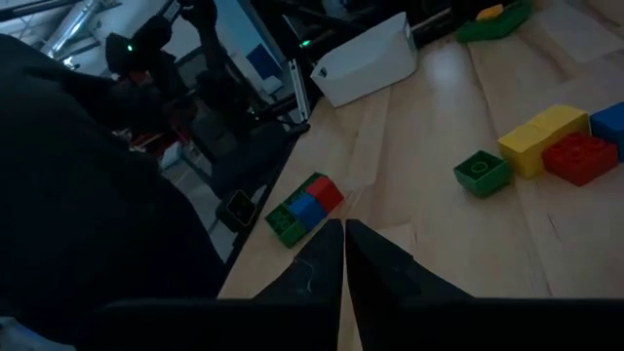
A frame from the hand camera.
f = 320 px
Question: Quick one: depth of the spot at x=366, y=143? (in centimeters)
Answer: 47.4 centimeters

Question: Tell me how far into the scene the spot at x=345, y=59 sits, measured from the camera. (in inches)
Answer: 27.5 inches

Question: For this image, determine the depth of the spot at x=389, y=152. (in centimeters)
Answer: 41.9 centimeters

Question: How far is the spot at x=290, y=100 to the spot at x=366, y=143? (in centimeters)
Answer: 38.7 centimeters

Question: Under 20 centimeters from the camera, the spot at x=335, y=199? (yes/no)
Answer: no

